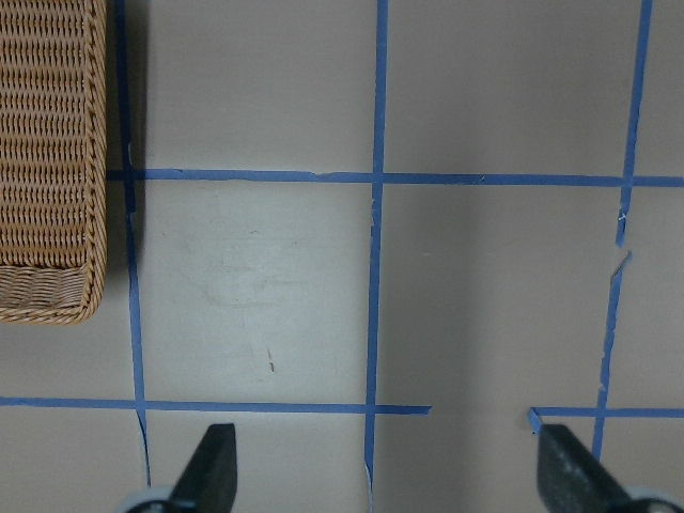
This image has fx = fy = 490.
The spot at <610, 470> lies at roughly 52.9 centimetres from the camera.
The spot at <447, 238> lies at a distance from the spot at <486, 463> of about 24.8 centimetres.
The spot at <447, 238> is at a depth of 48.8 centimetres.
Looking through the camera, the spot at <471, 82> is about 46.3 centimetres away.
